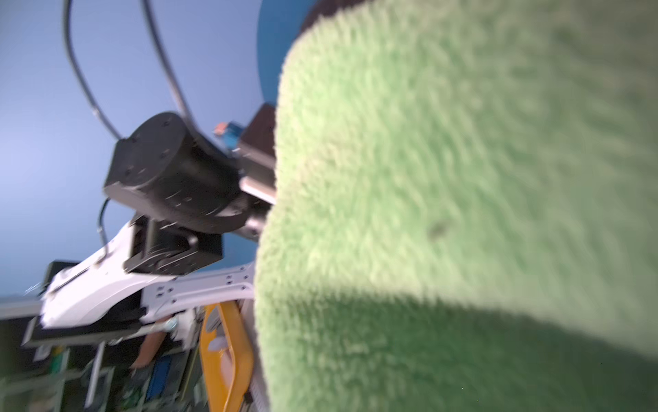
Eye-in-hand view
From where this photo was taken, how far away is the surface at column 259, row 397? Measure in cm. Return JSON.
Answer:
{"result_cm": 74}
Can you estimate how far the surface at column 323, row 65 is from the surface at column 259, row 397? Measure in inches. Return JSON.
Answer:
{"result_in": 37}
